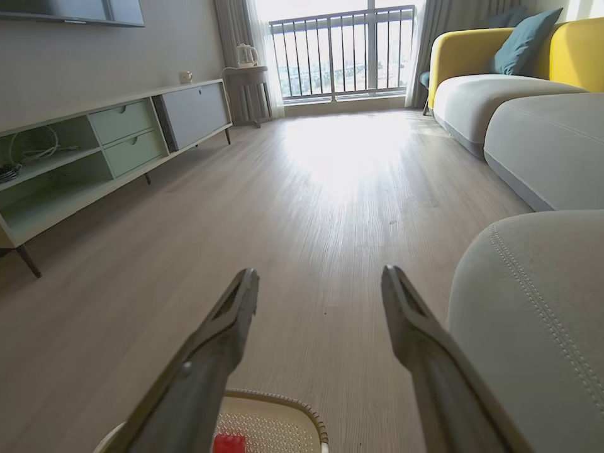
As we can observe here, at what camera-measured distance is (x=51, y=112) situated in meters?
1.293

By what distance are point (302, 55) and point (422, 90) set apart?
4.599ft

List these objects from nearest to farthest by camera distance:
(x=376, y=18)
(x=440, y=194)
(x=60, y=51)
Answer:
(x=440, y=194), (x=60, y=51), (x=376, y=18)

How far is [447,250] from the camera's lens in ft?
3.175

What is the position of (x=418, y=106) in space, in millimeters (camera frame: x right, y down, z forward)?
(1246, -1293, 3262)

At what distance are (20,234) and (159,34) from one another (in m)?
1.993

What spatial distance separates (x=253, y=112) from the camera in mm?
3313

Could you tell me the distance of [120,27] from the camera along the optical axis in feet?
6.551

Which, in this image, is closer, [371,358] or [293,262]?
[371,358]

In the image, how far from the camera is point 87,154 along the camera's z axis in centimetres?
134.1

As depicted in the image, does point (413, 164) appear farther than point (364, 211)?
Yes

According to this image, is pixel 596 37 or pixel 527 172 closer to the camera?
pixel 527 172

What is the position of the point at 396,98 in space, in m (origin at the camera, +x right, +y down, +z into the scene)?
(1.037, -1.410, 3.360)

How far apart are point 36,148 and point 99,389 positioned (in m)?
1.163

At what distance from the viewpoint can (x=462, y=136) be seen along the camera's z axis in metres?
1.715

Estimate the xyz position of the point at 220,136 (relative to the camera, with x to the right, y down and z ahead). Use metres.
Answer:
(-0.764, -0.845, 2.961)

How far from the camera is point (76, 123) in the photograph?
53.15 inches

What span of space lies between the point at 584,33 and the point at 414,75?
6.078ft

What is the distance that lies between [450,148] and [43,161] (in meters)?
2.030

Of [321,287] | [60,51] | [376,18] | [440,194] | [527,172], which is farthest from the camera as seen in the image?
[376,18]

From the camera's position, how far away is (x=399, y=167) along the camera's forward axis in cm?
167.8

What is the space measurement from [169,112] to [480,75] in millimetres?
2059

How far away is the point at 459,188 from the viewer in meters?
1.339
